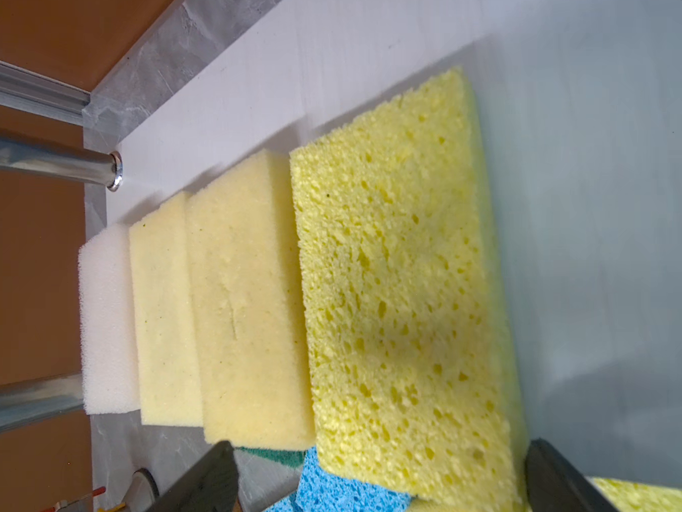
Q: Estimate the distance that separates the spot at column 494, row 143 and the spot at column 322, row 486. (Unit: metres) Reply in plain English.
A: Taking depth into account, the spot at column 494, row 143 and the spot at column 322, row 486 are 0.214 m apart.
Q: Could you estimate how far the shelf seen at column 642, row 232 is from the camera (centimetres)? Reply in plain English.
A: Looking through the camera, the shelf seen at column 642, row 232 is about 8.1 cm away.
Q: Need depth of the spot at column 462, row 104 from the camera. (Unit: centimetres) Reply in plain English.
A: The spot at column 462, row 104 is at a depth of 9.9 cm.
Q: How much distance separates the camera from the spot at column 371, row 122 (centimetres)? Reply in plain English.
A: The distance from the camera to the spot at column 371, row 122 is 12.0 cm.
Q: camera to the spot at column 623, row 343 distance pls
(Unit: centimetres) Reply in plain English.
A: In this image, the depth of the spot at column 623, row 343 is roughly 8.3 cm.
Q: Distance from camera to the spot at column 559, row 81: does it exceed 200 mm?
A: no
